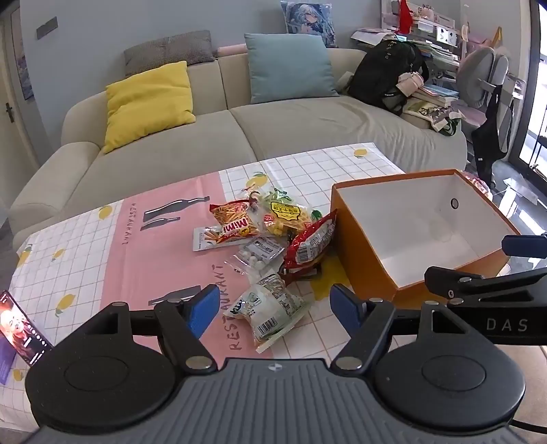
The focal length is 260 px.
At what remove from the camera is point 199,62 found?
1.097m

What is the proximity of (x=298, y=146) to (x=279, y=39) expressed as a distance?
76.8cm

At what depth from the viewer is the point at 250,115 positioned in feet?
3.303

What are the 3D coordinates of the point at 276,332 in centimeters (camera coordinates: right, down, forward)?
(0.2, 13.8, 31.7)

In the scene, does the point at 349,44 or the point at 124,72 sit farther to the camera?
the point at 349,44

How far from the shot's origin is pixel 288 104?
105.1 cm

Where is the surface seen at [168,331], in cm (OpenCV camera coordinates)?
(-3.5, 3.4, 7.3)

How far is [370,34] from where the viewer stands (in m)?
1.187

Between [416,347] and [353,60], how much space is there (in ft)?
5.218

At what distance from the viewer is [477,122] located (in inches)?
38.08

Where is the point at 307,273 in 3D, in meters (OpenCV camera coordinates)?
(0.052, 0.073, 0.407)

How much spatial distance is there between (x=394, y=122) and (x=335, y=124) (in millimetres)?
285

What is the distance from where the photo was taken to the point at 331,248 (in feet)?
1.491

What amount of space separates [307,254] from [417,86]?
42.74 inches

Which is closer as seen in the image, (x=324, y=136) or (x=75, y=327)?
(x=75, y=327)

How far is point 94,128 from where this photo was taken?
1032mm

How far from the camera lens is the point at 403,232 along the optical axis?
46.1 centimetres

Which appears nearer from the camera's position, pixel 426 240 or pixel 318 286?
pixel 318 286

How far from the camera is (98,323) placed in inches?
2.78

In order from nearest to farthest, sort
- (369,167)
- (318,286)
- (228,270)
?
(318,286)
(228,270)
(369,167)

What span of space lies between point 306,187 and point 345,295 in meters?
0.502

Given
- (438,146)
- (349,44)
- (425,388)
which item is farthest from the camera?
(349,44)
